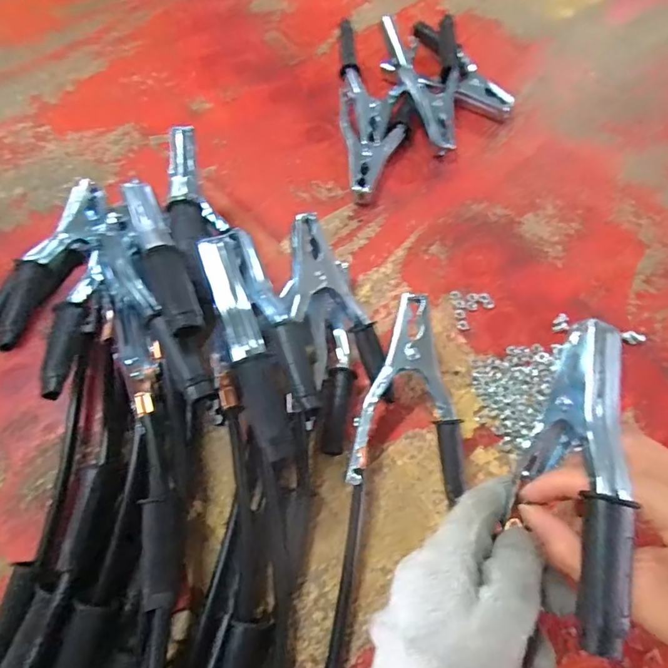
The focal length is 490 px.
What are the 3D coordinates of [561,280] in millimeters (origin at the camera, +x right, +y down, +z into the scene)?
(198, -47, 425)

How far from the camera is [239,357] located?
281 millimetres

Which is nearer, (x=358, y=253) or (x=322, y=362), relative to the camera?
(x=322, y=362)

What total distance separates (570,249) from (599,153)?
12.4 cm

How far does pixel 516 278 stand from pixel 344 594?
0.286 metres

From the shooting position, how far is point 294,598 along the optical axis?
1.033ft

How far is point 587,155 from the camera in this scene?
1.582 feet

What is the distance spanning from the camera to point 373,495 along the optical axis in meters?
0.344

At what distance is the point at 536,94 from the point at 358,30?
212 millimetres

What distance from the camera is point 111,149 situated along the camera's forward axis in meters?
0.477

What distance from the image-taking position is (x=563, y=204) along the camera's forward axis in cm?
45.8

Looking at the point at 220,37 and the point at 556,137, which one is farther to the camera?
the point at 220,37

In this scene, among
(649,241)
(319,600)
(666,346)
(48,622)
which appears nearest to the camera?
(48,622)

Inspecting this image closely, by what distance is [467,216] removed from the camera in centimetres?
44.6

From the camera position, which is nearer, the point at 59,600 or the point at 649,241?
the point at 59,600

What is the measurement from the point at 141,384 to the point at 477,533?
227mm

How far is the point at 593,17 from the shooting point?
1.926 ft

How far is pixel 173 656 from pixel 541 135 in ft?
1.776

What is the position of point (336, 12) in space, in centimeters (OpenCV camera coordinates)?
(0.3, -37.9, 57.5)

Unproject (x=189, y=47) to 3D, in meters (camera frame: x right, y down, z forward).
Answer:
(-0.160, -0.317, 0.540)

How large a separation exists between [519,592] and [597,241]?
0.335 m

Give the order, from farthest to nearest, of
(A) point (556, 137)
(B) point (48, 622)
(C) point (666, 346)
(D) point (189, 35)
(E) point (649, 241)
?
1. (D) point (189, 35)
2. (A) point (556, 137)
3. (E) point (649, 241)
4. (C) point (666, 346)
5. (B) point (48, 622)

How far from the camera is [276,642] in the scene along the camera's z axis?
0.288 metres
